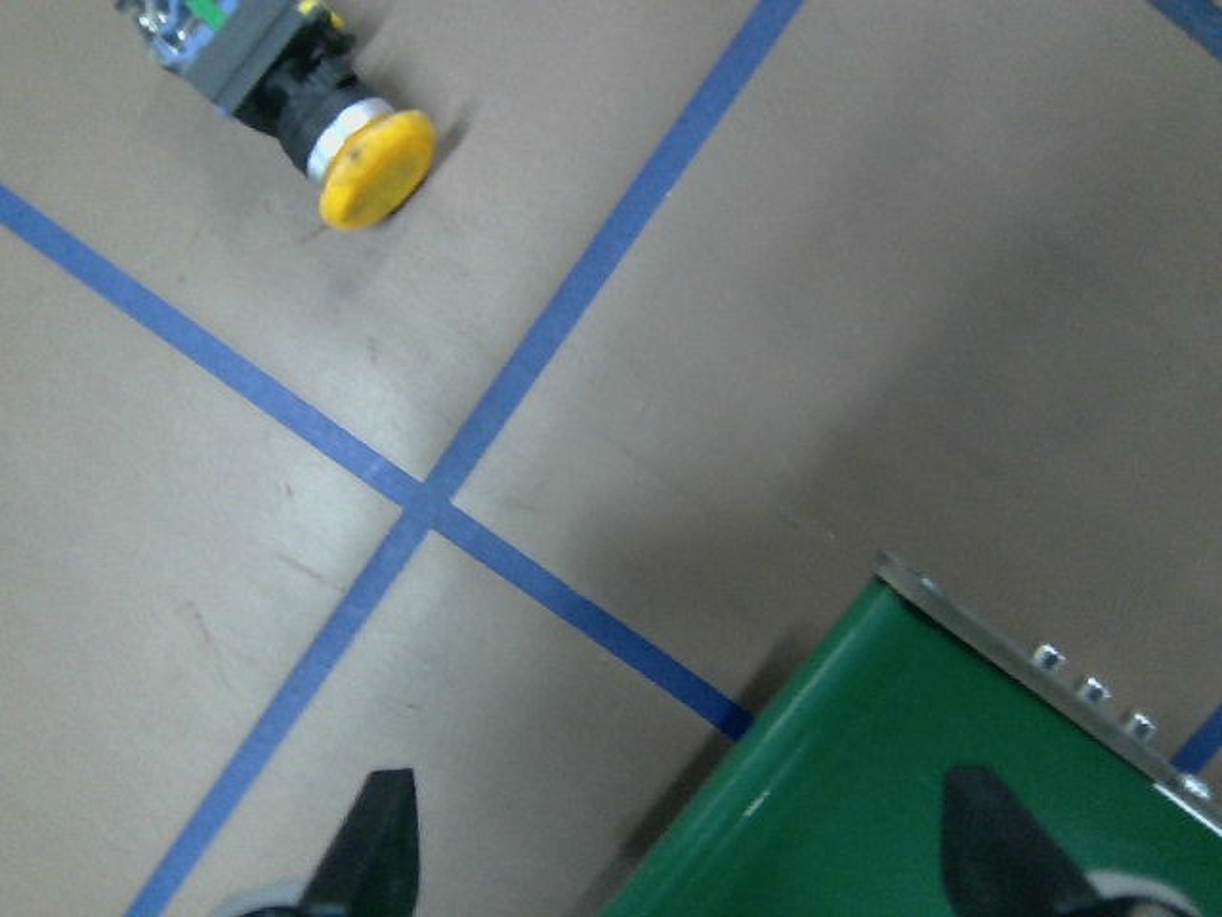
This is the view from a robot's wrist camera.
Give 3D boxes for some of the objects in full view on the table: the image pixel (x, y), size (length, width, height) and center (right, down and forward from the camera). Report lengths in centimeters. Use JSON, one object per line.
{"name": "yellow push button switch", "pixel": [384, 161], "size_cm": [3.6, 1.4, 3.6], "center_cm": [-6.1, -7.7, 23.8]}

